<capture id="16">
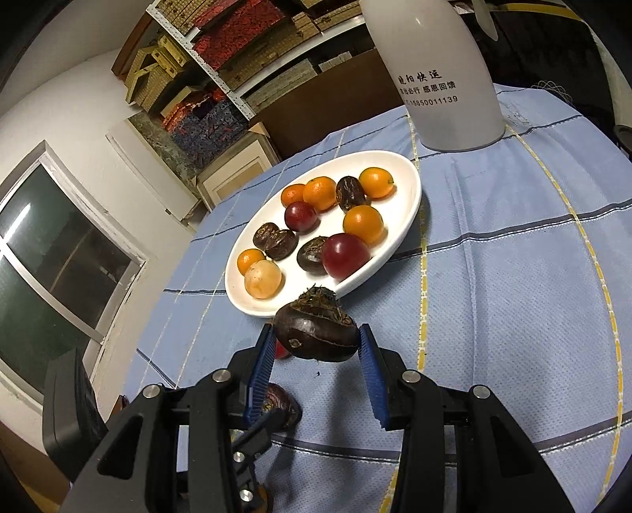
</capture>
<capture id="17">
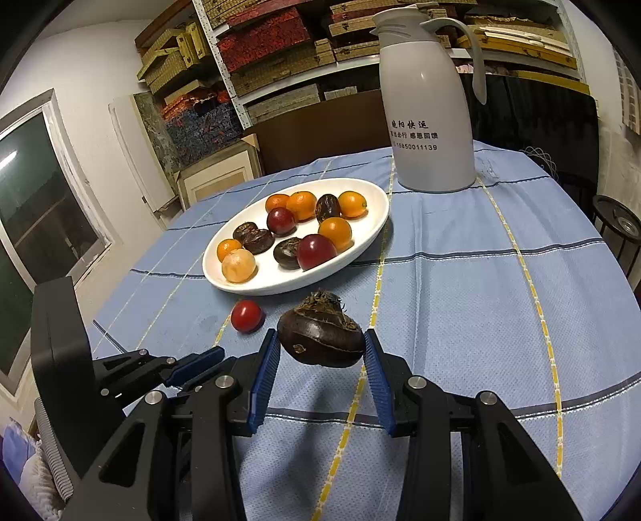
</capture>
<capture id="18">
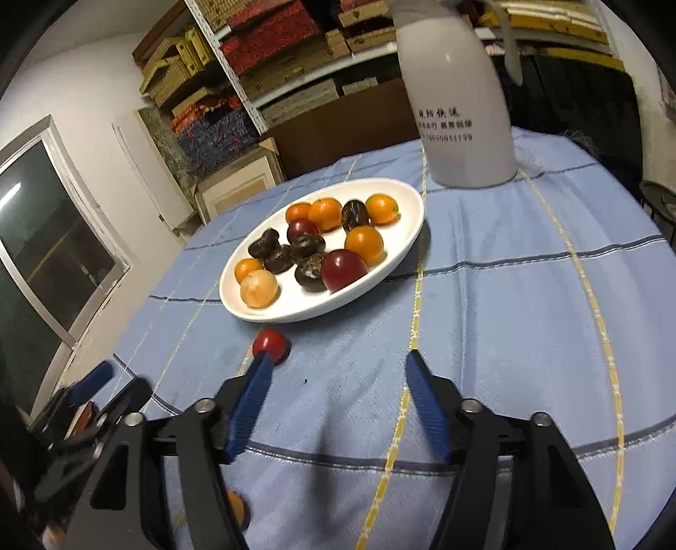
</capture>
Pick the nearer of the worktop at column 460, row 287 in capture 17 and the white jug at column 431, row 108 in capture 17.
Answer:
the worktop
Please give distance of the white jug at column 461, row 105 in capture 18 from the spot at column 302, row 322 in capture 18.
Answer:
0.304 m
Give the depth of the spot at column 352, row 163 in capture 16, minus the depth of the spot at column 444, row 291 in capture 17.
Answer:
0.117 m
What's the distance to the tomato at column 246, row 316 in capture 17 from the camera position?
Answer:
0.224 m
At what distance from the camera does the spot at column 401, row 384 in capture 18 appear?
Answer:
0.166 m
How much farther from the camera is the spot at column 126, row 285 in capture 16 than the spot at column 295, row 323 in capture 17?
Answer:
0.988 m
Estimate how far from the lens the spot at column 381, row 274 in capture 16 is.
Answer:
0.209 m
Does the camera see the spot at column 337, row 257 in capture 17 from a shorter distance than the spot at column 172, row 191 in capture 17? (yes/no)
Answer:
yes
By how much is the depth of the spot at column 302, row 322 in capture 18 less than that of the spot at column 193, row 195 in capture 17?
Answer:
1.090 m
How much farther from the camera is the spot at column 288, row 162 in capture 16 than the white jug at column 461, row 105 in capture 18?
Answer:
0.341 m
